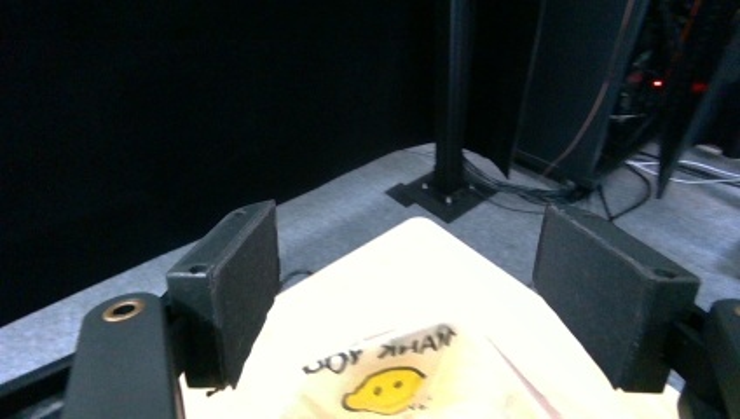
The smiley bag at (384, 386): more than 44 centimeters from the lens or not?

no

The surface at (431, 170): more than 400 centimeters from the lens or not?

no

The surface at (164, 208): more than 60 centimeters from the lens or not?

yes

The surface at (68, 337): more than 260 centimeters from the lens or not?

no

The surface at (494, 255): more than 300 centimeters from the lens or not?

no

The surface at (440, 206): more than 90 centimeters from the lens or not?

yes

